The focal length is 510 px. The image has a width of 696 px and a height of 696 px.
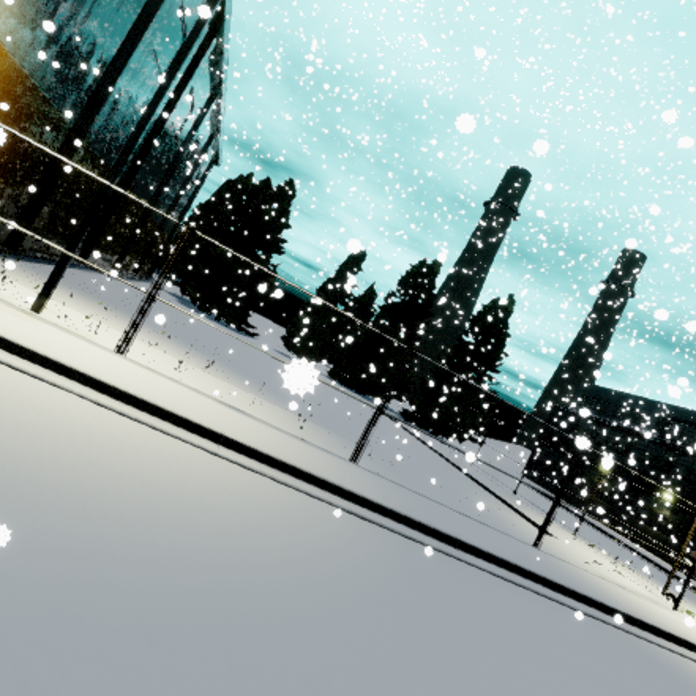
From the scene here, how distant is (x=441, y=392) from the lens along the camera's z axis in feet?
129

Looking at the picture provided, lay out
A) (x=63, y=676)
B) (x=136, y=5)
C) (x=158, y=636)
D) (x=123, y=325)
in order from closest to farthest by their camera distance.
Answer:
(x=63, y=676) → (x=158, y=636) → (x=123, y=325) → (x=136, y=5)

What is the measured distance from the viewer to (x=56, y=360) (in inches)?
308

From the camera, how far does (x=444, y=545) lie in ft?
32.1

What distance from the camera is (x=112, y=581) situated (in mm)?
3990

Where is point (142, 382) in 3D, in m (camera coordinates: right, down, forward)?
(-3.67, 0.60, 9.17)

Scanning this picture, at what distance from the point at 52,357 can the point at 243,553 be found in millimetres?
4579

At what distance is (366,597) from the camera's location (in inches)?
238

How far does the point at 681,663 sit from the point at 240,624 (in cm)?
1079

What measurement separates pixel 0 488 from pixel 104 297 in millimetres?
16675

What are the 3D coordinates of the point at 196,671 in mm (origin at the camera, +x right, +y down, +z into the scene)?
(-1017, 2170, 3553)

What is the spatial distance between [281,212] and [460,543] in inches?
1642

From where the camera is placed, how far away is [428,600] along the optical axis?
22.7 feet

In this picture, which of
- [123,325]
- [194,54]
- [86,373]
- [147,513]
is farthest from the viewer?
[194,54]

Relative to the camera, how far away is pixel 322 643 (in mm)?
4671

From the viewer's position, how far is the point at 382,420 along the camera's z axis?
97.2 feet

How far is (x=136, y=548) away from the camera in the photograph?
15.0ft

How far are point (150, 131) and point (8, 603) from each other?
1160 inches

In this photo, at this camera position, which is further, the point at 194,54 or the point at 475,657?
the point at 194,54

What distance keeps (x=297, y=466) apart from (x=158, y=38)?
69.8ft

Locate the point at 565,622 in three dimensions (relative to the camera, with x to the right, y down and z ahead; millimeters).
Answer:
(3883, 4856, 9237)

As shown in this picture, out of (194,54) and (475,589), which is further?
(194,54)

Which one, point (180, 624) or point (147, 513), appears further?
point (147, 513)
